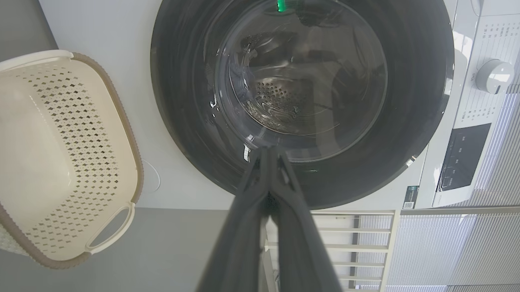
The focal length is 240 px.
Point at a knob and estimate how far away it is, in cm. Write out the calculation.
Pixel: (493, 78)
Edges: (489, 92), (500, 60)
Span in the image = sqrt((500 - 489)^2 + (92 - 60)^2) = 34 px
Physical span: about 5.2 cm
Distance = focal length * physical span / span in the image = 240 * 5.2 / 34 = 36.7 cm
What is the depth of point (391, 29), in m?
0.355
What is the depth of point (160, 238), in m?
0.776
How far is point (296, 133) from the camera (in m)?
0.499
